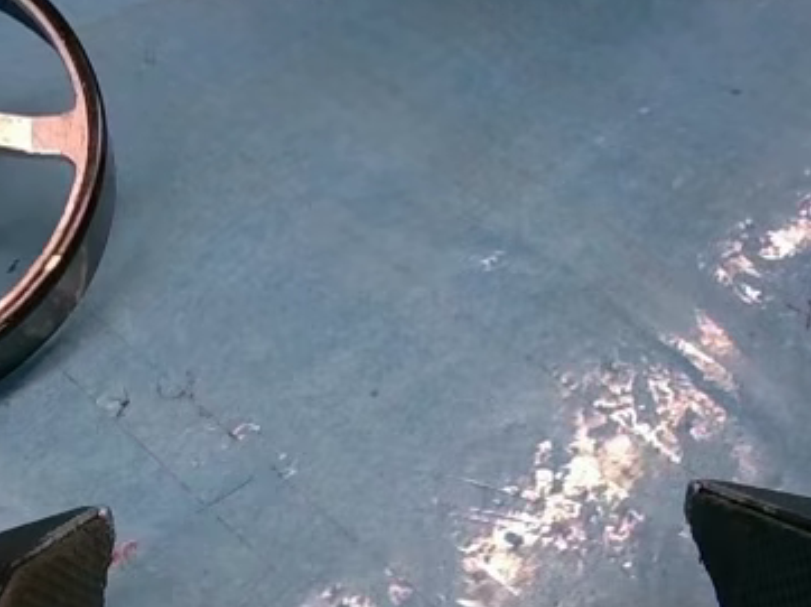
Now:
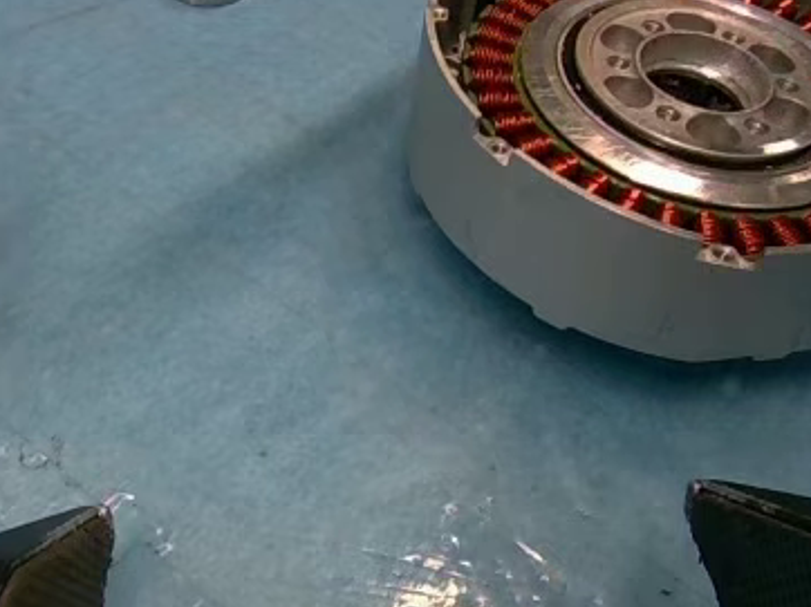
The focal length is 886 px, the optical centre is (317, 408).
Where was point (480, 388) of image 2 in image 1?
[572, 340]
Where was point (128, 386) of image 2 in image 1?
[252, 329]
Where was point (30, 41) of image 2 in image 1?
[152, 16]
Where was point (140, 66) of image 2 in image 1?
[253, 40]
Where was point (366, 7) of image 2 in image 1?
out of view
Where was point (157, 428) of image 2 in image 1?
[279, 367]
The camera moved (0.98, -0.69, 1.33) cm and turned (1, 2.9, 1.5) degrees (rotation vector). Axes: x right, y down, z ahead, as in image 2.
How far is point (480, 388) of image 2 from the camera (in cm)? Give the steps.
Same point in image 1: (572, 340)
Lens distortion: small
Without the rotation = (572, 340) rotated by (-1, -2.9, -1.5) degrees = (522, 350)
Parallax in x = 522 − 480 = 42 px
Pixels from centre = 522 − 317 = 205 px
Depth = (focal length × move right − pixels from centre × move ahead) / parallax = (886 × 0.98 − 205 × 1.33) / 42 = (868.28 − 272.65) / 42 = 595.63 / 42 = 14.2 cm
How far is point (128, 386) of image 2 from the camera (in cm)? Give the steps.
Same point in image 1: (252, 329)
Lens distortion: small
Without the rotation = (252, 329) rotated by (-1, -2.9, -1.5) degrees = (205, 347)
Parallax in x = 205 − 128 = 77 px
Pixels from centre = 205 − 317 = -112 px
Depth = (focal length × move right − pixels from centre × move ahead) / parallax = (886 × 0.98 − (-112) × 1.33) / 77 = (868.28 − (-148.96)) / 77 = 1017.24 / 77 = 13.2 cm
